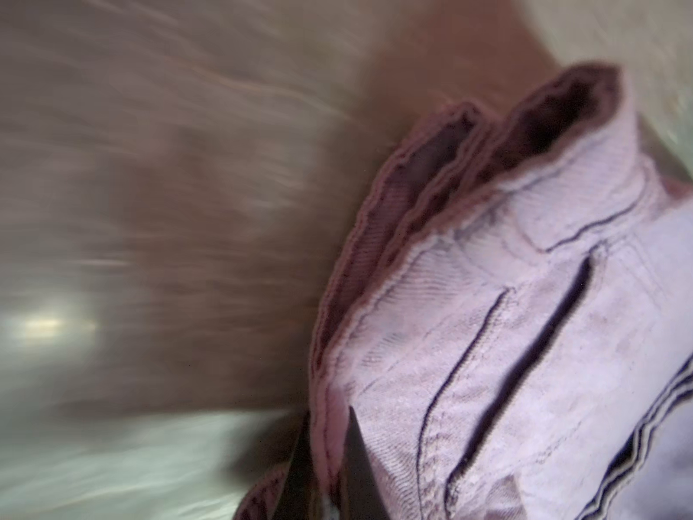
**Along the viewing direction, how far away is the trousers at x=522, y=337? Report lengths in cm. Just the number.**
11.5

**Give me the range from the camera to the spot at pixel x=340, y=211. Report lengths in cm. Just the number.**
8.1

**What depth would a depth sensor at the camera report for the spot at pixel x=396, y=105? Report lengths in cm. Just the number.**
7.7

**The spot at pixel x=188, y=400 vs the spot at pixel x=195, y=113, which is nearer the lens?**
spot at pixel x=195, y=113

